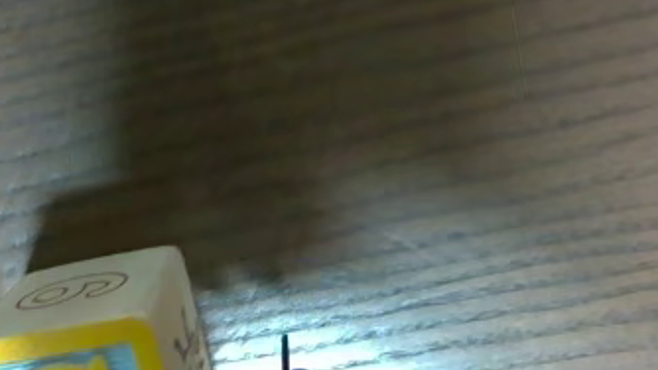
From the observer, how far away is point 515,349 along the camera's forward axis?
0.401ft

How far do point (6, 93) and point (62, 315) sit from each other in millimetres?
42

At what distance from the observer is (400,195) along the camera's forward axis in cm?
11.4

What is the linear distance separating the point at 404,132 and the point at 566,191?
0.030 metres

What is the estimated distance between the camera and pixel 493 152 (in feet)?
0.375

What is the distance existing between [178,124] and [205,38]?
0.015 metres

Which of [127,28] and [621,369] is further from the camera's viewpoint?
[621,369]

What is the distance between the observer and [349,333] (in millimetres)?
119

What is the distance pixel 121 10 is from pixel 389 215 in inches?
2.26

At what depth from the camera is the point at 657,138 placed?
0.382ft

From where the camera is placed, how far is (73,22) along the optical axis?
103 mm

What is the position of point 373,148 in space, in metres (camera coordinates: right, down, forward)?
(0.007, -0.006, 0.112)

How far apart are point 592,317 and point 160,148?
0.084m

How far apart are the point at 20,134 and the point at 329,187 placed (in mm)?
55

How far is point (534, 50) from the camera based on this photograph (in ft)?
0.365

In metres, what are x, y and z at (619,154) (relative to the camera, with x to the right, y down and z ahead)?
(0.049, -0.005, 0.116)

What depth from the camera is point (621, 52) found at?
0.369 feet

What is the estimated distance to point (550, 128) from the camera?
11.4cm

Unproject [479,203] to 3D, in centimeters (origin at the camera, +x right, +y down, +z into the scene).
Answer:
(2.6, 0.3, 11.6)
